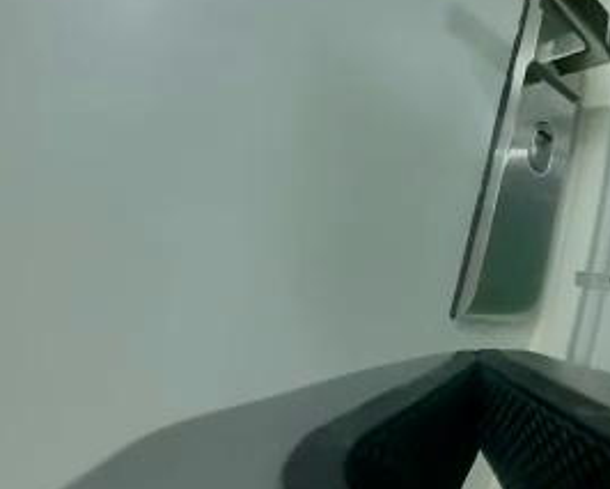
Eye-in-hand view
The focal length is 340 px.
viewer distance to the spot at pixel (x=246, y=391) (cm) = 18.6
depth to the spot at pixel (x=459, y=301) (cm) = 20.0
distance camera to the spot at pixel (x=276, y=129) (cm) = 17.3
